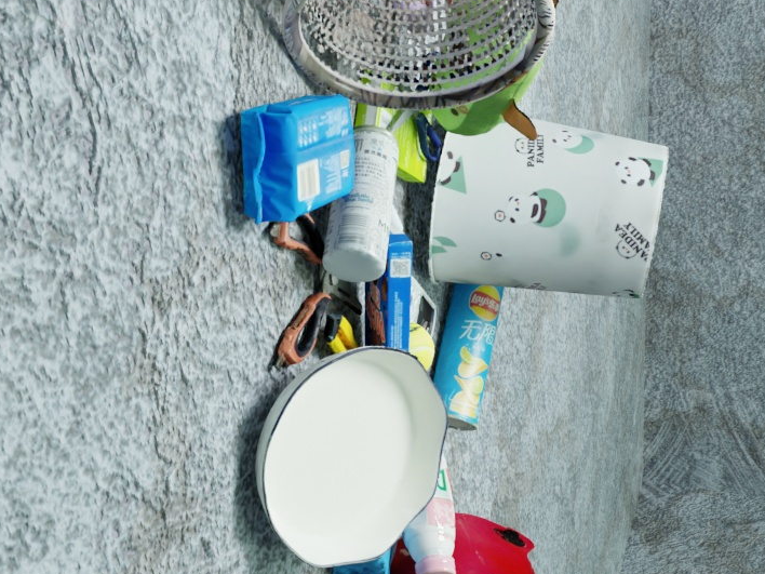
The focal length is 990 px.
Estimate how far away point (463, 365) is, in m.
1.262
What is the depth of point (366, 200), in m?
0.905
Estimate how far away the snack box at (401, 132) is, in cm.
106.1
